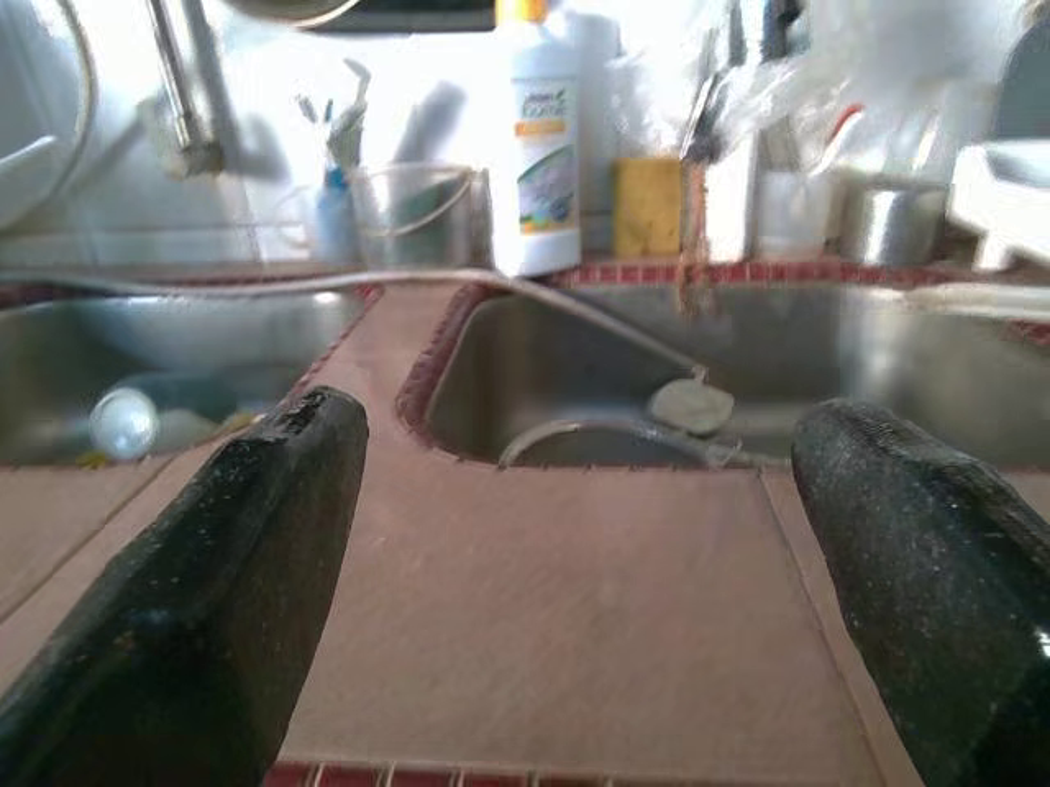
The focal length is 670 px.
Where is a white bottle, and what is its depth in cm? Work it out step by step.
Location: (534, 168)
Edges: (497, 138), (578, 138)
Apparent span = 578 - 497 = 81 px
True span: about 6.7 cm
Distance = focal length * true span / apparent span = 670 * 6.7 / 81 = 55.4 cm
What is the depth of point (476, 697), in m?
0.19
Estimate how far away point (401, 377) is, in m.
0.40
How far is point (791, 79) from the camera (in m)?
0.48
